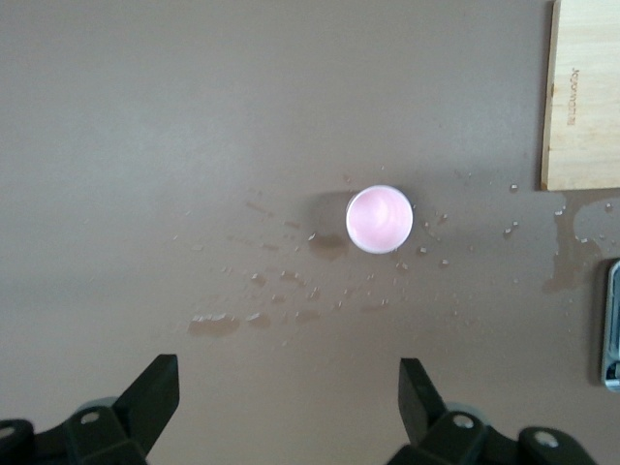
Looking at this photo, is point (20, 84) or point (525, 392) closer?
point (20, 84)

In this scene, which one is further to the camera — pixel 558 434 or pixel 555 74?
pixel 555 74

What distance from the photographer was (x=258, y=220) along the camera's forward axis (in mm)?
512

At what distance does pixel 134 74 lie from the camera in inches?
18.52

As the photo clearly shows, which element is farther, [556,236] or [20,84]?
[556,236]

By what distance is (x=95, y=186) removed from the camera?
0.496 metres

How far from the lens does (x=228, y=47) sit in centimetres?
46.9

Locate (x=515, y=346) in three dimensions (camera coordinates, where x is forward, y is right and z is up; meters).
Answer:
(0.564, 0.307, -0.166)

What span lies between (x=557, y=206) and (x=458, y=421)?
0.527m

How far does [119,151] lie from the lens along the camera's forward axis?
488 mm

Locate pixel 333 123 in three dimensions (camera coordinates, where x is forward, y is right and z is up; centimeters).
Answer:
(49.1, 2.7, 14.8)

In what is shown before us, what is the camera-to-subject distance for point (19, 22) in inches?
17.91

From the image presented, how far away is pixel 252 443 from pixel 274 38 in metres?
0.581

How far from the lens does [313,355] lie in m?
0.553

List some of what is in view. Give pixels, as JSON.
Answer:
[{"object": "pink cup", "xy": [379, 220]}]

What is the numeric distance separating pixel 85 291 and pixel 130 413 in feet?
1.595

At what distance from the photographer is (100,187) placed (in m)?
0.496

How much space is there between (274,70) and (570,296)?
0.530 meters
